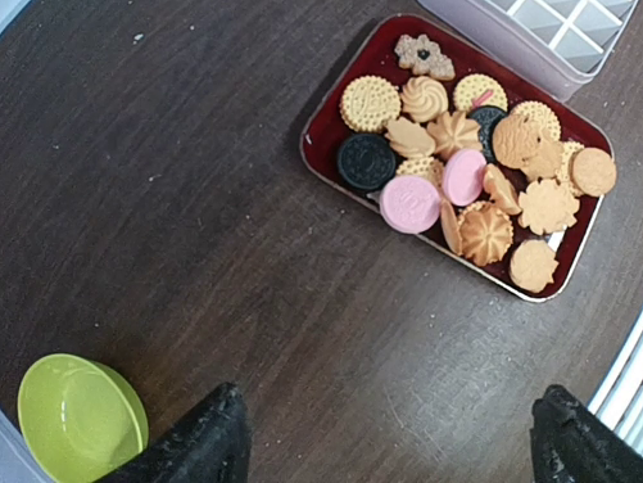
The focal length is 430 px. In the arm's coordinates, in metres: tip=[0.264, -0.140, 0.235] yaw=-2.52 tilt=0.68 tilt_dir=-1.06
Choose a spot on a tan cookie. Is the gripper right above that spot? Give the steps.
Tan cookie: pixel (593, 165)
Where the gripper would land: (361, 334)
Offset right in the picture ≈ 0.193 m
Offset up in the picture ≈ 0.134 m
Picture right, in the arm's axes = (cos(yaw), sin(yaw)) = (cos(-2.52), sin(-2.52)) = (-0.813, -0.582)
Picture up, in the arm's axes = (-sin(yaw), cos(yaw)) = (0.582, -0.813)
Move = offset right * picture right + offset up * picture up = 0.193 * (-0.813, -0.582) + 0.134 * (0.582, -0.813) = (-0.079, -0.221) m
Target = tip + move = (0.264, -0.140) + (-0.079, -0.221) = (0.185, -0.361) m
Distance to move = sqrt((-0.079)^2 + (-0.221)^2) = 0.235 m
Lined up (within 0.02 m)? 0.235 >= 0.02, so no
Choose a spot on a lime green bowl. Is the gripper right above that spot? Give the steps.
Lime green bowl: pixel (82, 418)
Where the gripper would land: (361, 334)
Offset right in the picture ≈ -0.228 m
Offset up in the picture ≈ -0.089 m
Picture right, in the arm's axes = (cos(yaw), sin(yaw)) = (cos(-2.52), sin(-2.52)) = (-0.813, -0.582)
Picture up, in the arm's axes = (-sin(yaw), cos(yaw)) = (0.582, -0.813)
Move = offset right * picture right + offset up * picture up = -0.228 * (-0.813, -0.582) + (-0.089) * (0.582, -0.813) = (0.134, 0.205) m
Target = tip + move = (0.264, -0.140) + (0.134, 0.205) = (0.398, 0.065) m
Distance to move = sqrt(0.134^2 + 0.205^2) = 0.245 m
Lined up (within 0.02 m)? 0.245 >= 0.02, so no
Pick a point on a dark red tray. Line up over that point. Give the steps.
Dark red tray: pixel (325, 132)
Where the gripper would land: (361, 334)
Offset right in the picture ≈ -0.032 m
Offset up in the picture ≈ 0.155 m
Picture right, in the arm's axes = (cos(yaw), sin(yaw)) = (cos(-2.52), sin(-2.52)) = (-0.813, -0.582)
Picture up, in the arm's axes = (-sin(yaw), cos(yaw)) = (0.582, -0.813)
Move = offset right * picture right + offset up * picture up = -0.032 * (-0.813, -0.582) + 0.155 * (0.582, -0.813) = (0.116, -0.107) m
Target = tip + move = (0.264, -0.140) + (0.116, -0.107) = (0.380, -0.247) m
Distance to move = sqrt(0.116^2 + (-0.107)^2) = 0.158 m
Lined up before moving (within 0.02 m)? 0.158 >= 0.02, so no
